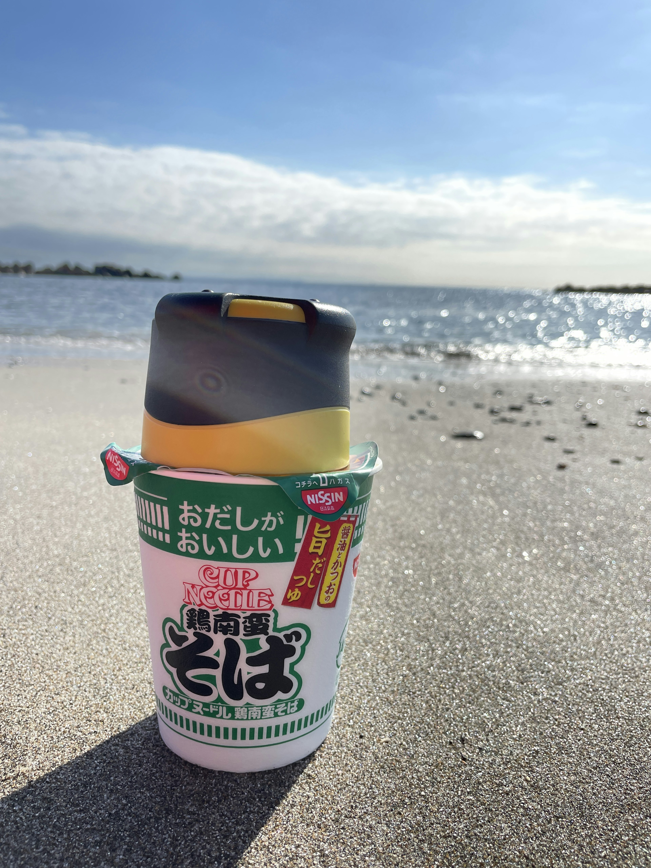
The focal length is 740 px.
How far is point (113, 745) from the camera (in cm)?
29.0
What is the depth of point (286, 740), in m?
0.278
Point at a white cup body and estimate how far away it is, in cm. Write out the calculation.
Position in the image: (244, 616)
Edge pixels: (228, 476), (257, 770)
Apparent size = √((257 − 228)² + (770 − 476)²) = 295 px
Physical size ≈ 10.6 cm
Depth = focal length × physical size ÷ apparent size = 740 × 10.6 ÷ 295 = 26.6 cm
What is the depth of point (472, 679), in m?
0.342
